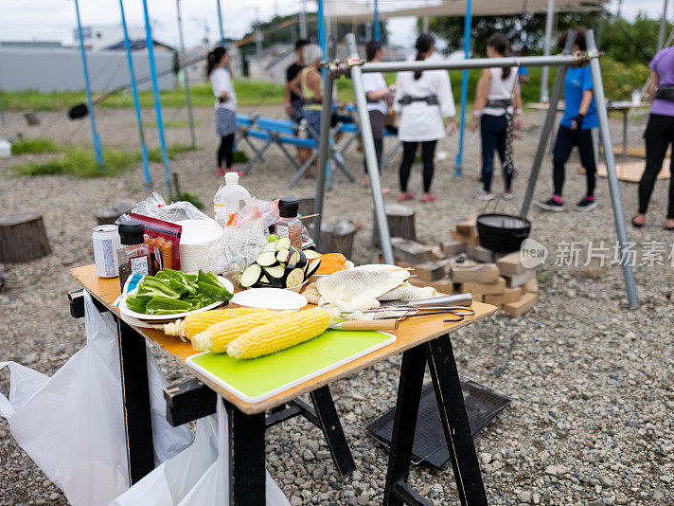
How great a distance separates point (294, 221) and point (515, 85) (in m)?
4.38

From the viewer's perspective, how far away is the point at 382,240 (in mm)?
2988

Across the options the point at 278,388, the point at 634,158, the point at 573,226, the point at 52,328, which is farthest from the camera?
the point at 634,158

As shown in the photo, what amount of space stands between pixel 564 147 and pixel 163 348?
519 centimetres

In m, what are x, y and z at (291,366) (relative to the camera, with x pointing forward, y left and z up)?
(1.25, 0.11, -0.27)

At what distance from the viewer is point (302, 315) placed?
139 centimetres

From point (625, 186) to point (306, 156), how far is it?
4492mm

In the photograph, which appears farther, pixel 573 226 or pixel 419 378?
pixel 573 226

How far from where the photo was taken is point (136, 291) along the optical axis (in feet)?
4.94

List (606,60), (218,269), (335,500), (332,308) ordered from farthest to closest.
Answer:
(606,60), (335,500), (218,269), (332,308)

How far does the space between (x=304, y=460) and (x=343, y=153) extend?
25.4 ft

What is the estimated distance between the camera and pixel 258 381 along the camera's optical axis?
118cm

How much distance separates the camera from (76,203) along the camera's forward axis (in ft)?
21.8

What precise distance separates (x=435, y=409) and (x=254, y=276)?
53.9 inches

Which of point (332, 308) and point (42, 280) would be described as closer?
point (332, 308)

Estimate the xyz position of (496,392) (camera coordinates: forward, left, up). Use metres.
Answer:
(2.68, -0.82, -0.72)

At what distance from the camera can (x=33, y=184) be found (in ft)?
25.0

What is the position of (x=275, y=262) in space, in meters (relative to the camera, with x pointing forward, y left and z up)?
(1.70, 0.20, -0.03)

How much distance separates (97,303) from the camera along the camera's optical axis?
183 centimetres

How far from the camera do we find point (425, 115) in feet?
18.4

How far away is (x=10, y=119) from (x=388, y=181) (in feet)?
45.4

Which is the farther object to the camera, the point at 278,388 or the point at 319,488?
the point at 319,488

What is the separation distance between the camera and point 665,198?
625 centimetres
